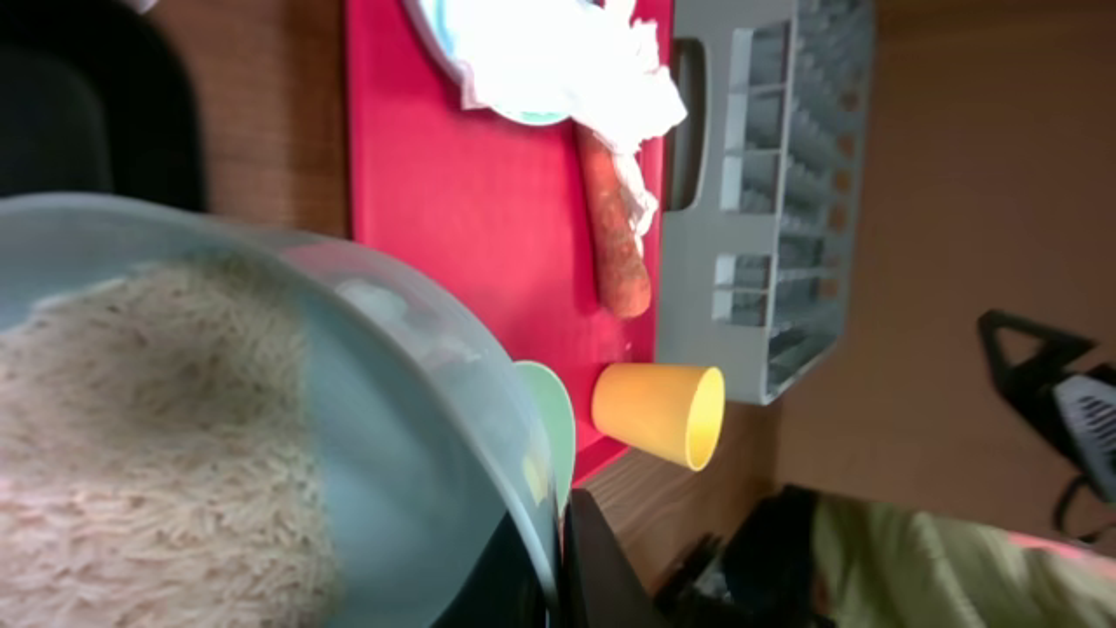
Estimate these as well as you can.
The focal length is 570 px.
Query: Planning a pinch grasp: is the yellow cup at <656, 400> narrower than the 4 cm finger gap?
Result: no
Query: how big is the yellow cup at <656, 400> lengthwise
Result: roughly 9.7 cm
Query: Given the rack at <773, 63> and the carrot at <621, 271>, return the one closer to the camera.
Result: the carrot
